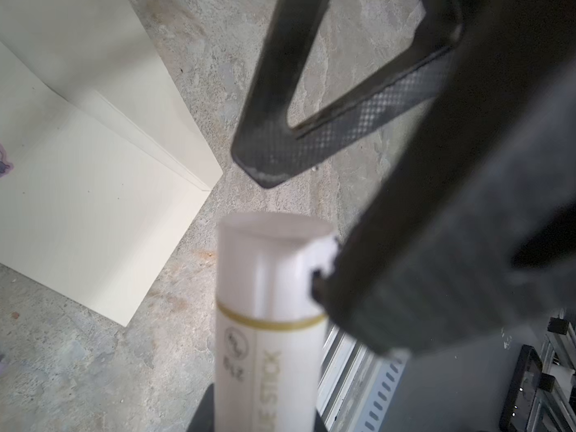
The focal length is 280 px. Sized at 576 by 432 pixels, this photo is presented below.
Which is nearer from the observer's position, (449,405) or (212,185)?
(212,185)

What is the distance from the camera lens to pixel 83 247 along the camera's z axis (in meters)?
0.154

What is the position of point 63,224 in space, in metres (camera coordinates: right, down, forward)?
(-0.136, 0.004, 0.149)

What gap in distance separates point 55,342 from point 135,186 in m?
0.103

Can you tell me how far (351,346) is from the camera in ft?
0.952

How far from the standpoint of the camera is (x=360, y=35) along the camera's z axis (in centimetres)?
32.2

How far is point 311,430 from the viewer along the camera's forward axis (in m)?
0.060

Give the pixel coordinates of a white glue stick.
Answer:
(267,320)

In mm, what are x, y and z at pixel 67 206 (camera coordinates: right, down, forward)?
(-134, -6, 151)

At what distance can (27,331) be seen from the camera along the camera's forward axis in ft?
0.445

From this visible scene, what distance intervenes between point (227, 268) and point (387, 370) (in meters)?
0.333

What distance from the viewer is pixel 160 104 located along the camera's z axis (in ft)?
0.627

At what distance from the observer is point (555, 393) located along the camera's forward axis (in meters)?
0.553

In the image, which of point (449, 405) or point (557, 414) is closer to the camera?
point (449, 405)

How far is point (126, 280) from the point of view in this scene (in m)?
0.167

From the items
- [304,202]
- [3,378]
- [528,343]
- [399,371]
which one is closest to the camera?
[3,378]

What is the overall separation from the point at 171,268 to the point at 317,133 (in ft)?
0.502

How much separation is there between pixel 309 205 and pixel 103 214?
6.79 inches

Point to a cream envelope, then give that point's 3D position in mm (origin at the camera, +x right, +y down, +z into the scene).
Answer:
(63, 218), at (-136, 1, 149)
